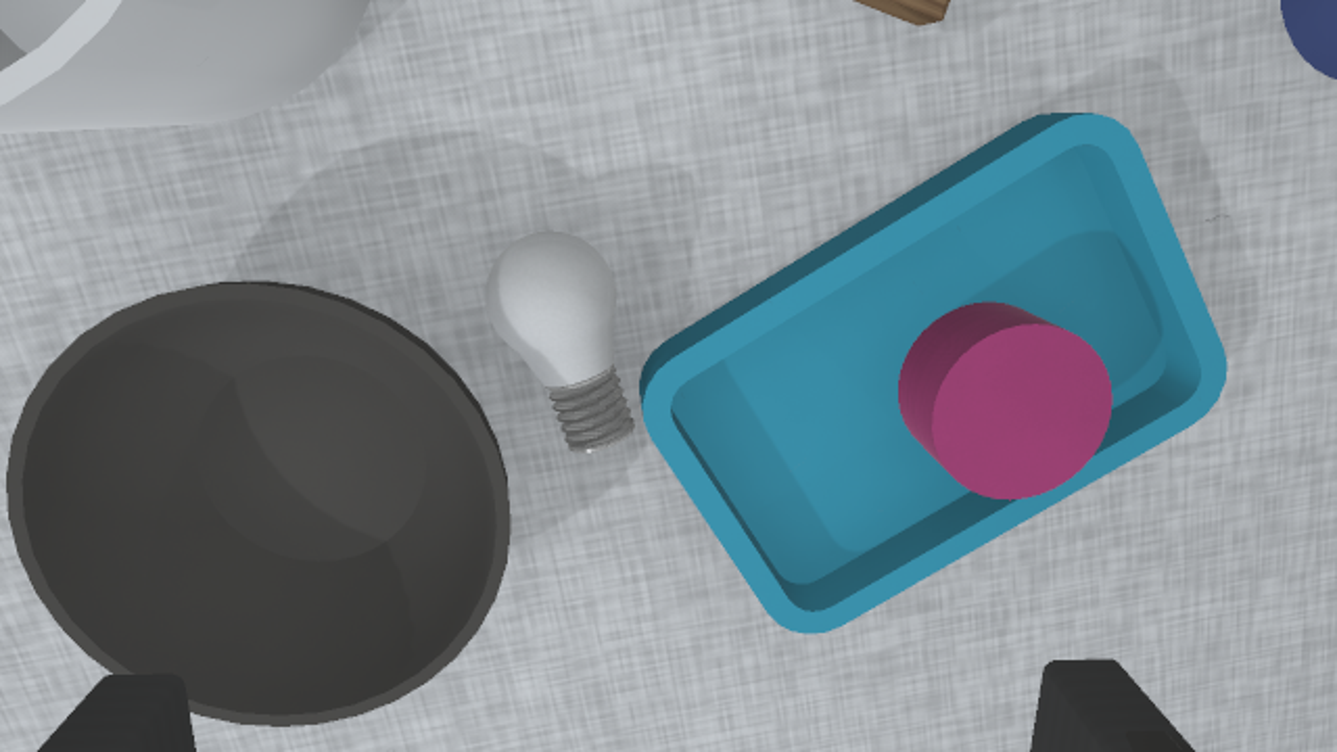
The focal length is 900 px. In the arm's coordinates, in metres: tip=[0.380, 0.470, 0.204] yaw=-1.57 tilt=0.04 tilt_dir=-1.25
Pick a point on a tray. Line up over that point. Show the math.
Tray: pixel (840, 362)
Spot straight below the gripper: (606, 422)
Error right in the image ≈ 0.058 m
Error up in the image ≈ 0.009 m
Image right, in the arm's axes = (cos(yaw), sin(yaw)) = (cos(-1.57), sin(-1.57)) = (0.001, -1.000)
Image up, in the arm's axes = (-sin(yaw), cos(yaw)) = (1.000, 0.001)
Move = error right × image right + error up × image up = 0.058 × (0.001, -1.000) + 0.009 × (1.000, 0.001) = (0.009, -0.058) m
Goal = tip + move = (0.380, 0.470) + (0.009, -0.058) = (0.389, 0.412) m
Distance to move = √(0.009² + (-0.058)²) = 0.059 m
Lined up before moving (within 0.02 m)? 0.059 ≥ 0.02, so no
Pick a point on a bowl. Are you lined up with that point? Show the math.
Bowl: pixel (260, 502)
Spot straight below the gripper: (606, 422)
Error right in the image ≈ -0.084 m
Error up in the image ≈ -0.025 m
Image right, in the arm's axes = (cos(yaw), sin(yaw)) = (cos(-1.57), sin(-1.57)) = (0.001, -1.000)
Image up, in the arm's axes = (-sin(yaw), cos(yaw)) = (1.000, 0.001)
Move = error right × image right + error up × image up = -0.084 × (0.001, -1.000) + (-0.025) × (1.000, 0.001) = (-0.025, 0.084) m
Goal = tip + move = (0.380, 0.470) + (-0.025, 0.084) = (0.355, 0.554) m
Distance to move = √((-0.025)² + 0.084²) = 0.088 m
Lined up (within 0.02 m)? 0.088 ≥ 0.02, so no
